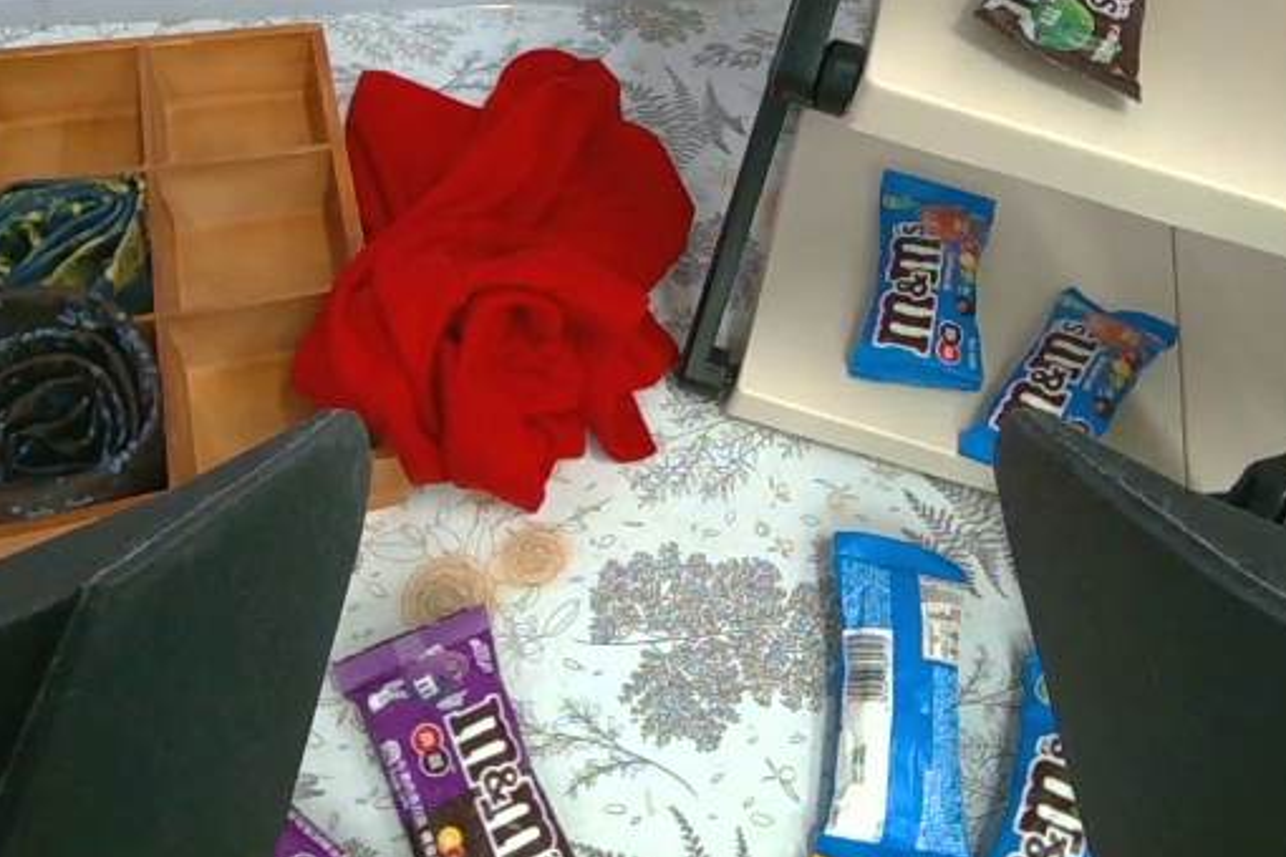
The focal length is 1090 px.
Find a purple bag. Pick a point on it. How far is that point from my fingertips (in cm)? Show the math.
Where the fingertips would meet: at (687, 420), depth ~ 14.9 cm
Purple bag: at (457, 752), depth ~ 41.1 cm
Ahead = object depth - fingertip depth = 41.1 - 14.9 = 26.2 cm
Right of the fingertips ~ -9.2 cm
Down from the fingertips ~ 16.0 cm
Straight-line distance = sqrt(ahead**2 + right**2 + down**2) = sqrt(26.2**2 + (-9.2)**2 + 16.0**2) = 32.0 cm
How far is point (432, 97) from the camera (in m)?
0.60
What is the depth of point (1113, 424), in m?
0.55
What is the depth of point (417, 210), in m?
0.51
